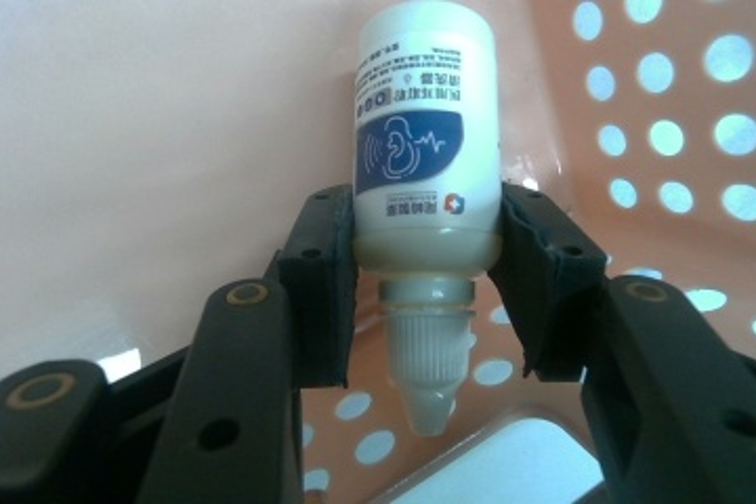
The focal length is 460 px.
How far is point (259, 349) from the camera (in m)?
0.062
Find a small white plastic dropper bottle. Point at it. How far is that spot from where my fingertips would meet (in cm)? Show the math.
Where the fingertips would meet: at (421, 232), depth ≈ 10.8 cm
Small white plastic dropper bottle: at (427, 124), depth ≈ 8.7 cm
Ahead = object depth - fingertip depth = 8.7 - 10.8 = -2.1 cm
Right of the fingertips ≈ 0.0 cm
Down from the fingertips ≈ -2.0 cm
Straight-line distance = sqrt(ahead^2 + right^2 + down^2) = sqrt((-2.1)^2 + 0.0^2 + (-2.0)^2) = 2.9 cm
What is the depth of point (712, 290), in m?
0.101
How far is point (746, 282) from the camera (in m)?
0.098
